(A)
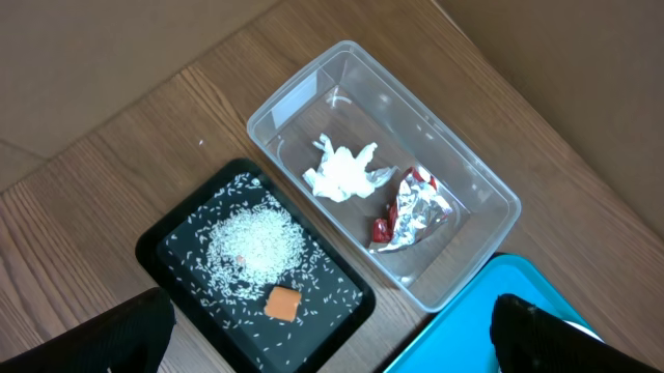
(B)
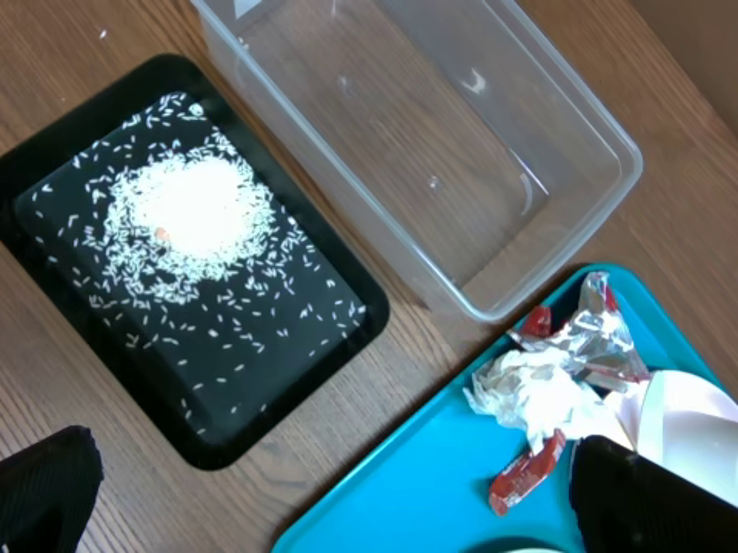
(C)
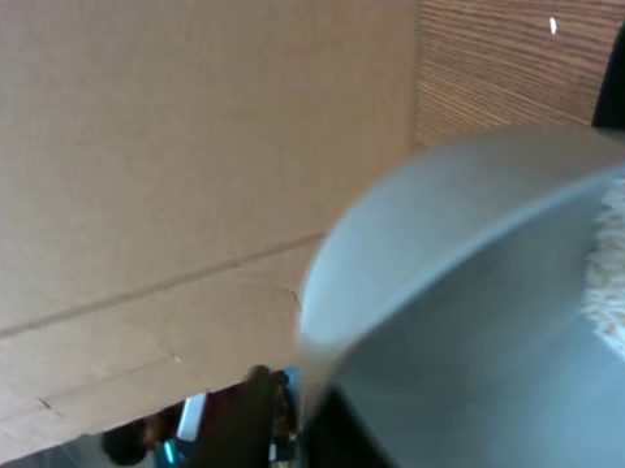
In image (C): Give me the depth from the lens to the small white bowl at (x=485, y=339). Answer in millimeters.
143
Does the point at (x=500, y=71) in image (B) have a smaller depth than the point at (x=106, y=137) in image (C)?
no
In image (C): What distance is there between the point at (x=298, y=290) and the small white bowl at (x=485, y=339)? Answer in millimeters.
255
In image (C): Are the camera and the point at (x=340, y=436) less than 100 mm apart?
yes
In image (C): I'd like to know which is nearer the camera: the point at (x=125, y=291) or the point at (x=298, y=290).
point at (x=125, y=291)
